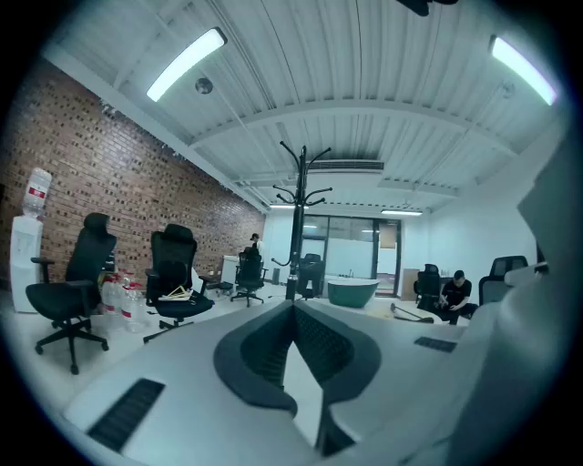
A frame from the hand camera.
How much more depth does the surface at (x=347, y=222) have than the surface at (x=245, y=146)?
3.62 metres
How much more depth does the surface at (x=244, y=299) have than the surface at (x=178, y=286)?
2.37 metres
How much more depth does the surface at (x=370, y=176) have than the surface at (x=305, y=112)?
1.23 metres
dist the surface at (x=370, y=176) to the surface at (x=347, y=222)?
3.98 metres
depth from camera for the surface at (x=186, y=275)
1.94 metres
Compute the norm of the vector from the surface at (x=186, y=275) to the surface at (x=245, y=146).
3.53 metres
How far from the surface at (x=244, y=299) is the surface at (x=305, y=112)?
5.24 metres
